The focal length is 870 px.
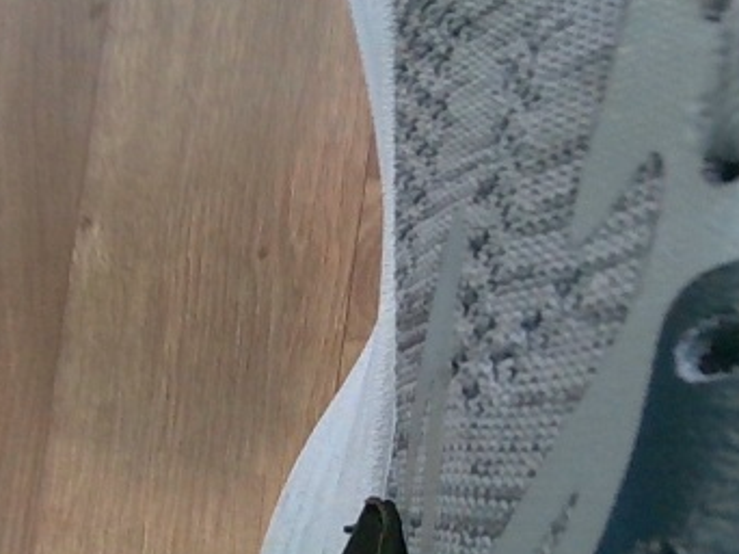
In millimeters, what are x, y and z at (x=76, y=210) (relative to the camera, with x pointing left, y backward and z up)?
(114, -334, 26)

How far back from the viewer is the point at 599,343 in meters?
0.07

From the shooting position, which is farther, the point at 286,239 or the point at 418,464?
the point at 286,239

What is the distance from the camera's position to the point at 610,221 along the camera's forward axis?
67mm

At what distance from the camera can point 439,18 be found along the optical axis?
0.09 metres

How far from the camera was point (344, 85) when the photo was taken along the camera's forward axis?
0.34m

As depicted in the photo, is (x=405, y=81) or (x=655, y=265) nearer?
(x=655, y=265)

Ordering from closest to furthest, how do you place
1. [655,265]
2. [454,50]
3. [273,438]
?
[655,265], [454,50], [273,438]

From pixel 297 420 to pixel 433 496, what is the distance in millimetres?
256

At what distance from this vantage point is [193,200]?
336 mm

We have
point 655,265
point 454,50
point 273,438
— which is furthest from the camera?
point 273,438

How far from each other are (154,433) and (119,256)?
0.07 meters

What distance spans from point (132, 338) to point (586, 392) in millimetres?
286

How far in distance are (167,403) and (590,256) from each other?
0.28 m

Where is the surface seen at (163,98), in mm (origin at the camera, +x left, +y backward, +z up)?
(81, -340, 70)

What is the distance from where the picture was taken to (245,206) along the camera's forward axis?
1.105 ft

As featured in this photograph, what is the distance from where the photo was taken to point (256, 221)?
0.34 m

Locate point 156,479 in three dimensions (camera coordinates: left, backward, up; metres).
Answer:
(0.082, -0.323, -0.077)

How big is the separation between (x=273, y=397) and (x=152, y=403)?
4.7cm

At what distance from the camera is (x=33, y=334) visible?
0.33m

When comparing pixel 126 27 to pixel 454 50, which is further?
pixel 126 27

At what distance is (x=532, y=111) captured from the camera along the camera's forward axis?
2.99 inches
